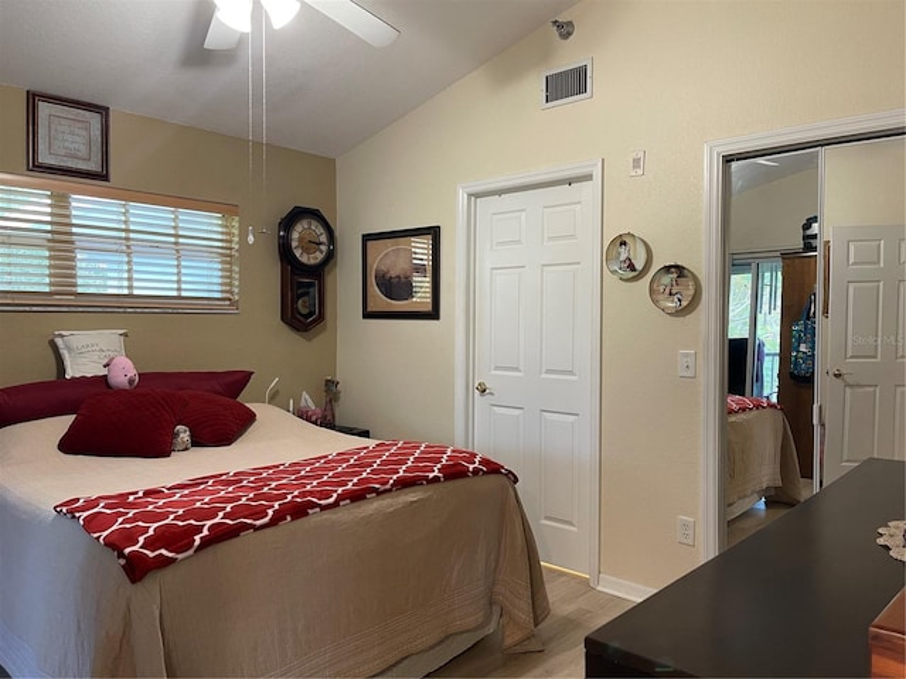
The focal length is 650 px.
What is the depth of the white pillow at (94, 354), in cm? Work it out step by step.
Endpoints: (52, 340), (126, 338)
True span: about 36.2 cm
Span in pixels = sqrt((126 - 52)^2 + (340 - 338)^2) = 74 px
Distance = focal length * true span / span in pixels = 650 * 36.2 / 74 = 318.0 cm
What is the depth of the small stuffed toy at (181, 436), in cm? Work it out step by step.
Endpoints: (181, 424), (181, 452)
True span: about 11.8 cm
Span in pixels = 452 - 424 = 28 px
Distance = focal length * true span / span in pixels = 650 * 11.8 / 28 = 273.9 cm
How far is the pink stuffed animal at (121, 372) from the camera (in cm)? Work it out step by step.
Endpoints: (105, 374), (138, 374)
True span: about 15.7 cm
Span in pixels = 138 - 105 = 33 px
Distance = focal length * true span / span in pixels = 650 * 15.7 / 33 = 309.2 cm
